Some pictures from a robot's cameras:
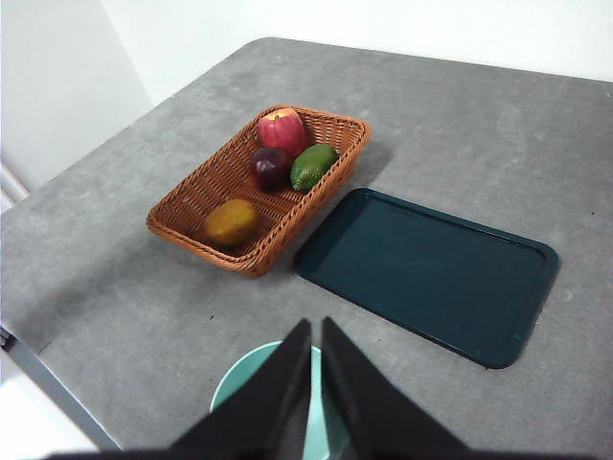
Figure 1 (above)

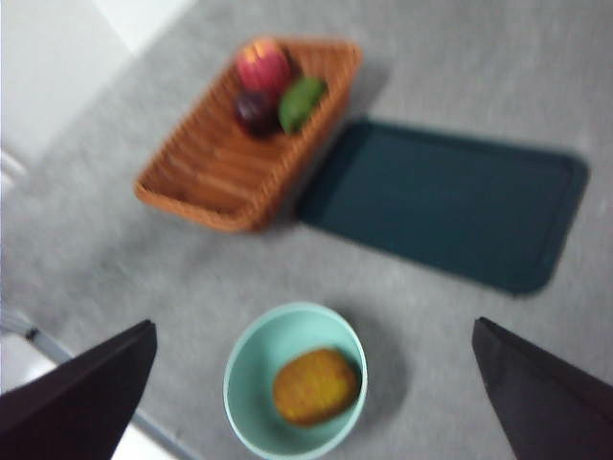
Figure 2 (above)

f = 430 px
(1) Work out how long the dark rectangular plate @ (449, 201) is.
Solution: Looks like 26.9 cm.
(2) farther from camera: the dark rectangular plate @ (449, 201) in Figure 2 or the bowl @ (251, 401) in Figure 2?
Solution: It would be the dark rectangular plate.
